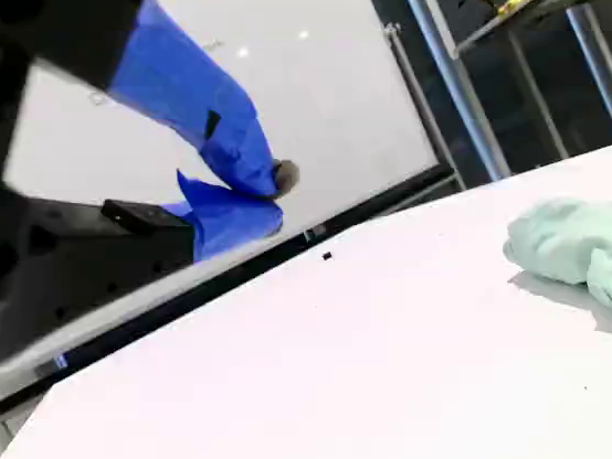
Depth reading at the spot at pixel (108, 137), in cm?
roughly 88.3 centimeters
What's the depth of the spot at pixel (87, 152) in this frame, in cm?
roughly 87.4 centimeters
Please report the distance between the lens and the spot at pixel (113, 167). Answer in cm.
roughly 88.4 centimeters
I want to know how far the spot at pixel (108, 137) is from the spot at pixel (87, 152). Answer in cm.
roughly 4.7 centimeters
